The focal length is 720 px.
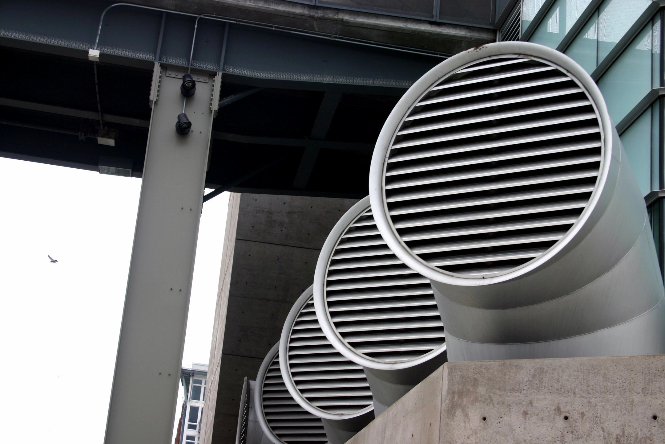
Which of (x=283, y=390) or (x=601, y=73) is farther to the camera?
(x=283, y=390)

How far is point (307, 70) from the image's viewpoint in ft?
32.4

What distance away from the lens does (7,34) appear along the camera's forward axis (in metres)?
9.23

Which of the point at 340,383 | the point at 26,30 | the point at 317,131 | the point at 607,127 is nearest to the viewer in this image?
the point at 607,127

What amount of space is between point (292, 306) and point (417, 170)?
11254 millimetres

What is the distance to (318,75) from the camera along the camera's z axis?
9.88m

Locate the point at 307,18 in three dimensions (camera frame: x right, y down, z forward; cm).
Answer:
(-34, -273, 965)

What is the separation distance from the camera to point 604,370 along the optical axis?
330 centimetres

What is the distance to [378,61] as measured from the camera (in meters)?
10.0

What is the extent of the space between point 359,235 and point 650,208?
8.82 ft

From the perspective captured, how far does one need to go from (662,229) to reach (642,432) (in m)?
3.72

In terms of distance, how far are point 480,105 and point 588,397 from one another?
79.0 inches

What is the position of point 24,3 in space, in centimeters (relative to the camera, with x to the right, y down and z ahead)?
(-402, -285, 937)

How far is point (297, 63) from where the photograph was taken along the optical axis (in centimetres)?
988

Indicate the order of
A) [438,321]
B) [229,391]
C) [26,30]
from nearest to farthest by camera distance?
1. [438,321]
2. [26,30]
3. [229,391]

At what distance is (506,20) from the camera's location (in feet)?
33.9

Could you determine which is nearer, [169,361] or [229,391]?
[169,361]

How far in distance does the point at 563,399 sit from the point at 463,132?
1859 millimetres

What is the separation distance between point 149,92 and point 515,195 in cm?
874

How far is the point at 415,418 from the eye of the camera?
399 cm

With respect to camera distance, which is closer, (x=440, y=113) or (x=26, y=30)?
(x=440, y=113)

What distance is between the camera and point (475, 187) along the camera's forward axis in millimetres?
4340

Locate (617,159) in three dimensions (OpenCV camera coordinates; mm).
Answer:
(1624, -355, 4090)
